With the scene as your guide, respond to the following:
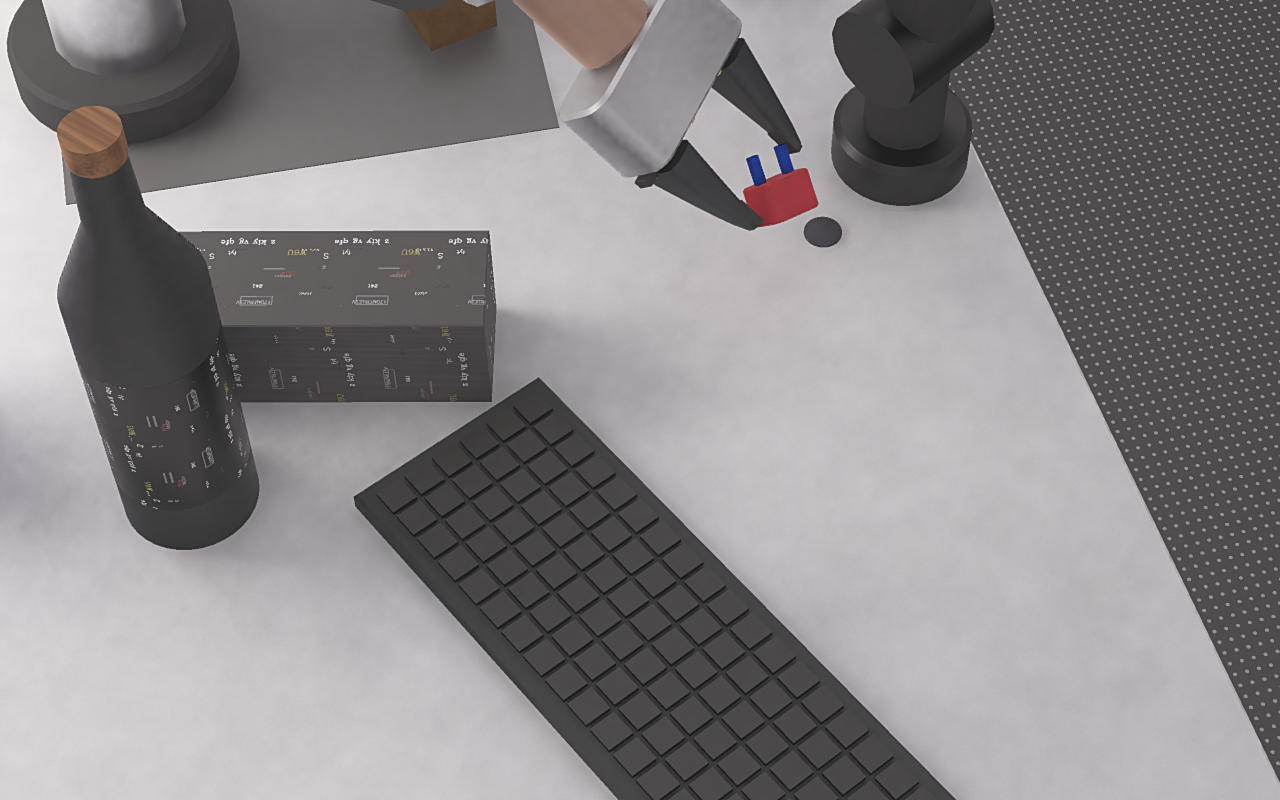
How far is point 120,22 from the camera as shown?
1.490 meters

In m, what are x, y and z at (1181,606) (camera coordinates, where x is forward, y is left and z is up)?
(1.332, -0.293, -0.112)

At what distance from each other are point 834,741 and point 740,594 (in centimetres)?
10.0

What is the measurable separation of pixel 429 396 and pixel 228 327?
12.4 cm

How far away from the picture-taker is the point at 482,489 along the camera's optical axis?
1.362 m

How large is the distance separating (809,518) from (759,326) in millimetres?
137

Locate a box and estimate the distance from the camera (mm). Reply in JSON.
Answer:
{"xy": [355, 313], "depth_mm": 1365}

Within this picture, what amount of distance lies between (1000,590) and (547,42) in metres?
0.488

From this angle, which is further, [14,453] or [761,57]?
[761,57]

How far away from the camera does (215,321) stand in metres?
1.250

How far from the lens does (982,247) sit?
58.34 inches

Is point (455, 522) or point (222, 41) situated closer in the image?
point (455, 522)

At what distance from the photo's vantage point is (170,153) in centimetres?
153.2

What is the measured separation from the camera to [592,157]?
1.528 metres

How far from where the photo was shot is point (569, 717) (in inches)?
50.39

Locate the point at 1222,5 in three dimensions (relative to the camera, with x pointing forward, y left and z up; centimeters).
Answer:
(283.9, -67.2, 45.5)

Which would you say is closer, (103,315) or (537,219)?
(103,315)

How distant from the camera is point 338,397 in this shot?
1.414 meters

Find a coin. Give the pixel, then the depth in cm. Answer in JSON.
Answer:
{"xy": [822, 232], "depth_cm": 148.7}
